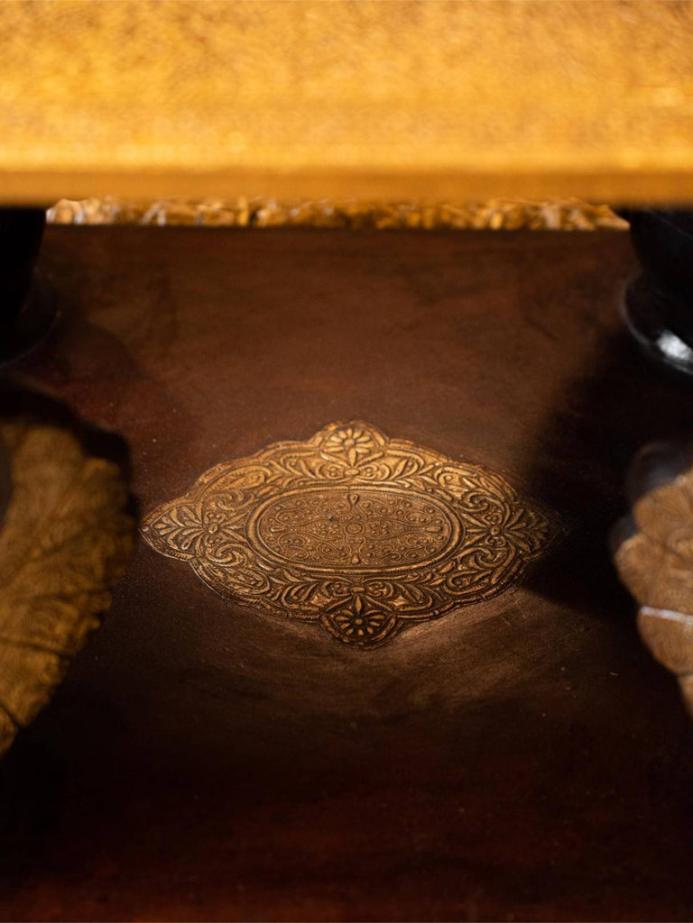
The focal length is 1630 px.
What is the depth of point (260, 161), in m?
0.528
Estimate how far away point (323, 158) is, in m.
0.530
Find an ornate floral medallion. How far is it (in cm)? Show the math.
Location: (350, 531)
Edges: (145, 525), (549, 536)
Span in the image = sqrt((549 - 145)^2 + (536 - 525)^2) = 404 px
Real span: about 17.5 cm
Distance from the camera = focal length * real span / span in the image = 1630 * 17.5 / 404 = 70.6 cm
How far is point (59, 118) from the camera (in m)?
0.536
